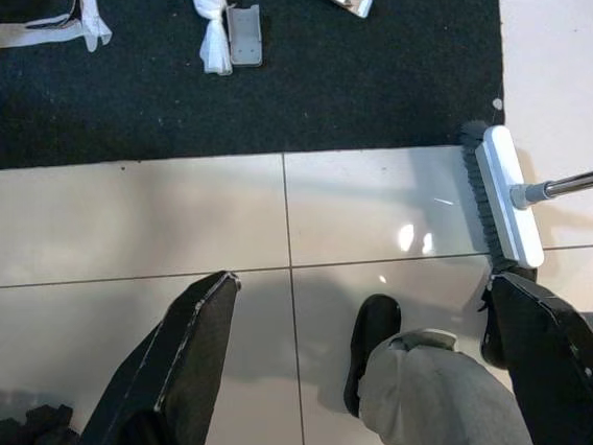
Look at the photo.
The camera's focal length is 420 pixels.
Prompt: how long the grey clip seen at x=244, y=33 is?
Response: 81 millimeters

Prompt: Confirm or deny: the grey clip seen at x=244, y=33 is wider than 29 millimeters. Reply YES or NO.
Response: YES

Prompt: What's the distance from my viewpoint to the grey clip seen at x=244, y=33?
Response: 632 millimeters

